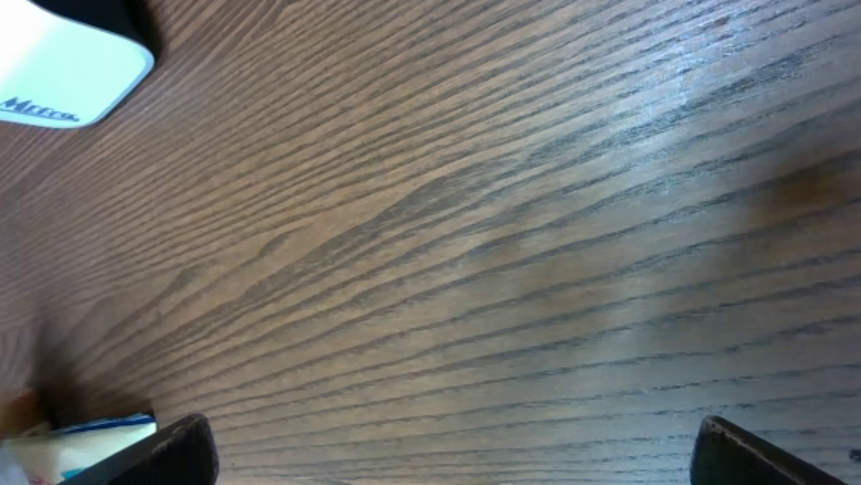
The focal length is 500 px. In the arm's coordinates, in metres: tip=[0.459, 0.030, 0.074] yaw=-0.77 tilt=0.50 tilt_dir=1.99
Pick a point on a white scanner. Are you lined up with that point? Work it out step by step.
White scanner: at (61, 58)
Where the gripper would land: (561, 314)
Offset right in the image ≈ -0.211 m
Offset up in the image ≈ 0.090 m
Image right, in the arm's axes = (cos(yaw), sin(yaw)) = (cos(-0.77), sin(-0.77)) = (0.718, -0.696)
Image up, in the arm's axes = (-sin(yaw), cos(yaw)) = (0.696, 0.718)
Move = offset right · image right + offset up · image up = -0.211 · (0.718, -0.696) + 0.090 · (0.696, 0.718) = (-0.089, 0.211) m
New position = tip + move = (0.459, 0.030) + (-0.089, 0.211) = (0.370, 0.241) m
Length of the move = √((-0.089)² + 0.211²) = 0.229 m
Lined up (within 0.02 m)? 0.229 ≥ 0.02, so no
